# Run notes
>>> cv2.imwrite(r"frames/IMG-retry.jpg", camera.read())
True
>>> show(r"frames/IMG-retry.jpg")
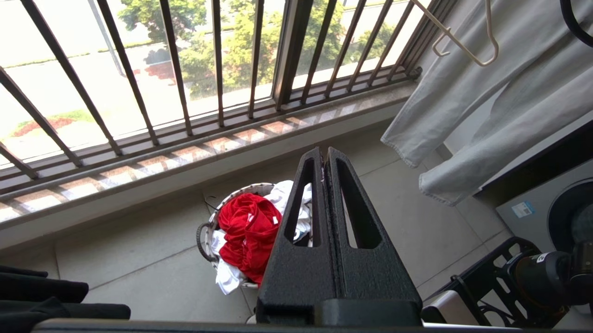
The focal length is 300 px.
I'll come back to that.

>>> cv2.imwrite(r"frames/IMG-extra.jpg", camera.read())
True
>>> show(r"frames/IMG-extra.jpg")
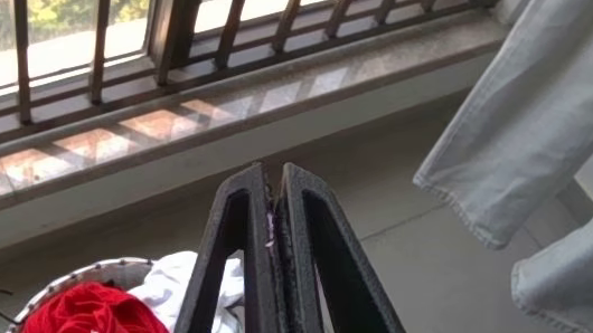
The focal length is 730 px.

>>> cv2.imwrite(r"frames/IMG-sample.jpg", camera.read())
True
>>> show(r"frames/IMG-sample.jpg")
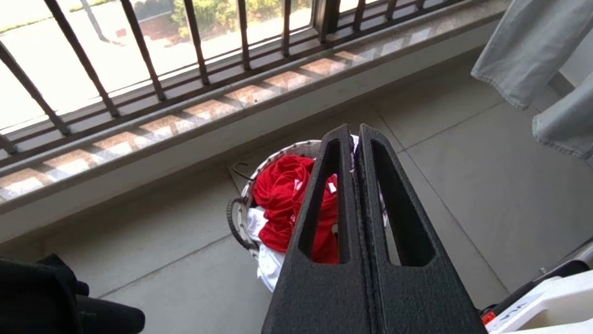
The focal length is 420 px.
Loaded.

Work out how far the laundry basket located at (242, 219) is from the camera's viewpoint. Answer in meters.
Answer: 1.05 meters.
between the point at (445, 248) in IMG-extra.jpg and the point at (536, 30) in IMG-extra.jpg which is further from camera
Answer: The point at (445, 248) in IMG-extra.jpg.
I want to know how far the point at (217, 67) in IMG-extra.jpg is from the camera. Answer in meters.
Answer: 1.41 meters.
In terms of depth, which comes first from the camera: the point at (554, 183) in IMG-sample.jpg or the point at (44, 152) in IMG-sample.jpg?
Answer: The point at (44, 152) in IMG-sample.jpg.
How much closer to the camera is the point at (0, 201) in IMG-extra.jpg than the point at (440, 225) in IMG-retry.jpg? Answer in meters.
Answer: 0.40 meters.
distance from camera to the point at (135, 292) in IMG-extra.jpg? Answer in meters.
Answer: 1.09 meters.
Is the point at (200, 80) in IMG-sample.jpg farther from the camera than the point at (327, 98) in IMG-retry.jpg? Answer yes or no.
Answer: No.
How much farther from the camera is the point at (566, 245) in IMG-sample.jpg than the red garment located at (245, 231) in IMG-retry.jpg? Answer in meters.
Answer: 0.48 meters.
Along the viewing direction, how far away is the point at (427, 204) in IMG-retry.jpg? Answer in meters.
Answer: 1.65 meters.
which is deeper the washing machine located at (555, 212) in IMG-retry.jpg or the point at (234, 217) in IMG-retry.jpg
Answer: The washing machine located at (555, 212) in IMG-retry.jpg.
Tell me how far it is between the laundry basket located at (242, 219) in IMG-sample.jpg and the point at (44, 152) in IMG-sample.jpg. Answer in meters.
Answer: 0.57 meters.
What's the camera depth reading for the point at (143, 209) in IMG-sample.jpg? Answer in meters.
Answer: 1.40 meters.
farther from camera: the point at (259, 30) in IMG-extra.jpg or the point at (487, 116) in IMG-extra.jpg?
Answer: The point at (259, 30) in IMG-extra.jpg.
